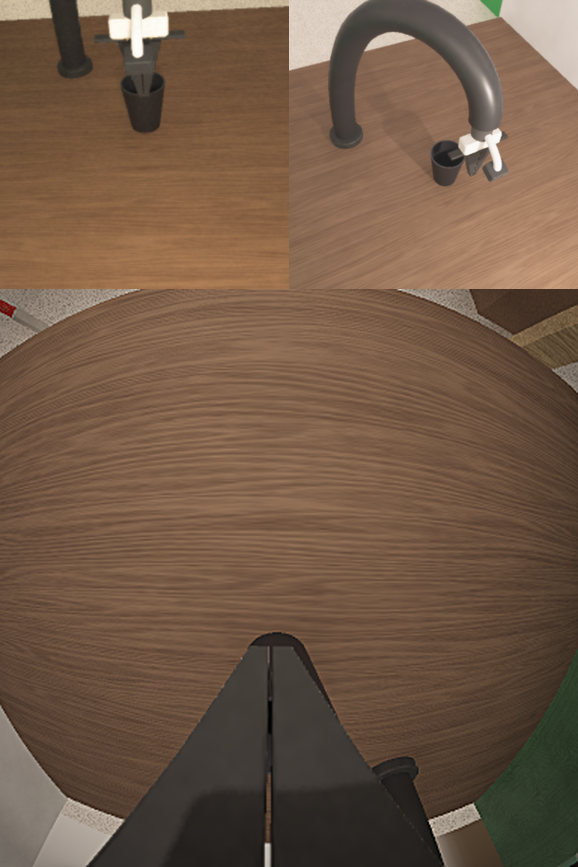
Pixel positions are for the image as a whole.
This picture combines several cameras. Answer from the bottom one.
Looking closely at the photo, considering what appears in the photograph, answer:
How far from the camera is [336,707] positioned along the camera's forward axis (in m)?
0.27

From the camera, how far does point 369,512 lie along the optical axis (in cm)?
21.4

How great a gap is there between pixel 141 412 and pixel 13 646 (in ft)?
1.21

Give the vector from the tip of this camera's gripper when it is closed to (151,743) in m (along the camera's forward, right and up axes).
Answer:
(0.188, -0.175, -0.195)

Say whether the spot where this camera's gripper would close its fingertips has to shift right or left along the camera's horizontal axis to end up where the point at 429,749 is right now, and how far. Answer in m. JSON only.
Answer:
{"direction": "right", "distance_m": 0.230}

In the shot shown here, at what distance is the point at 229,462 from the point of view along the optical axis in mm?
196

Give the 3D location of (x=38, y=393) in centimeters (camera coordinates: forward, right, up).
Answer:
(14.9, -26.6, 20.4)

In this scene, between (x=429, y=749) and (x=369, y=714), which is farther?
(x=429, y=749)

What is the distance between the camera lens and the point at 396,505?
0.21 metres

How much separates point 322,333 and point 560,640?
55.1 centimetres

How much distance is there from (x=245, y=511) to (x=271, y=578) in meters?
0.06

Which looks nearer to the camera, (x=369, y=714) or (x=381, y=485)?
(x=381, y=485)

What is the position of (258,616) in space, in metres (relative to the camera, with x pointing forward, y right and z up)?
(0.235, -0.027, -0.034)

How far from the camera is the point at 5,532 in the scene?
0.619 ft

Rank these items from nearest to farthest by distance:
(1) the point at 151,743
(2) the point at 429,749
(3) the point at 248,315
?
(3) the point at 248,315
(1) the point at 151,743
(2) the point at 429,749

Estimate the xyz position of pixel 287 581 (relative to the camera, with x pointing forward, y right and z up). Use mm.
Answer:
(227, -2, -3)

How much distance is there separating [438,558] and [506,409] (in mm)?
196

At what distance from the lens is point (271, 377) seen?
0.580 ft

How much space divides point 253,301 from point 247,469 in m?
0.17

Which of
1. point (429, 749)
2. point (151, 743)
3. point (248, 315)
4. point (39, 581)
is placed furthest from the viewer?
point (429, 749)

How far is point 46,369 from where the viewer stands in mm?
141

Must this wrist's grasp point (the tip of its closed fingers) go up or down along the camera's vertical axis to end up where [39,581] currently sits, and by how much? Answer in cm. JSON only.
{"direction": "up", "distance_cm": 2.5}

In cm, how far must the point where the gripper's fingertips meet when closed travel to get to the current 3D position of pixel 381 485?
17.7

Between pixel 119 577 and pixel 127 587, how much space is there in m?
0.01

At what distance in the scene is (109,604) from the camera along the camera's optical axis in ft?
0.73

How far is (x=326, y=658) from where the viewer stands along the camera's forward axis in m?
0.25

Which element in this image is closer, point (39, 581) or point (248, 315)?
point (248, 315)
